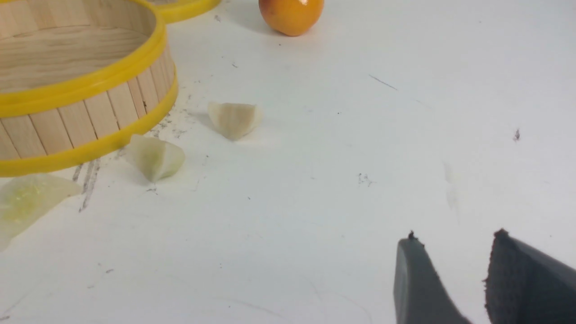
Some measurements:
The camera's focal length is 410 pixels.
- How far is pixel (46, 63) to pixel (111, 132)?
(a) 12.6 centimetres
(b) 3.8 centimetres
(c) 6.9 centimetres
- a
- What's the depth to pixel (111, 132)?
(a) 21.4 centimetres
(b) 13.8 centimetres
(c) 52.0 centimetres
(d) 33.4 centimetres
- d
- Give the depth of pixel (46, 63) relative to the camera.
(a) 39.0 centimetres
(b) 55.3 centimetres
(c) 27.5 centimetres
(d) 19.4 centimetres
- a
